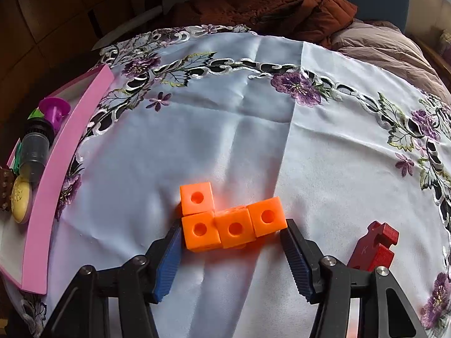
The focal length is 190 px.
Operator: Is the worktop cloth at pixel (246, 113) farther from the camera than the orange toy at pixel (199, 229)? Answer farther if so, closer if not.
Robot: farther
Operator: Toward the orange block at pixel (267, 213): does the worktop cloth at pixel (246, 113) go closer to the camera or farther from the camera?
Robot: closer
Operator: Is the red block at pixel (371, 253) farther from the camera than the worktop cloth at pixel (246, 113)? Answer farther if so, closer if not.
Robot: closer
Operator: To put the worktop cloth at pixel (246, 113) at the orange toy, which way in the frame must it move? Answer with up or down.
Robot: down
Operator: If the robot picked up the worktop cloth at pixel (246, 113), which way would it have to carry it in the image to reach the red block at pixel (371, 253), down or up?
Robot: down
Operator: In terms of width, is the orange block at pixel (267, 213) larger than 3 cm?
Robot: nope
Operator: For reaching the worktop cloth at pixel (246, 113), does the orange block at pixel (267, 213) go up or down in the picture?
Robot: up
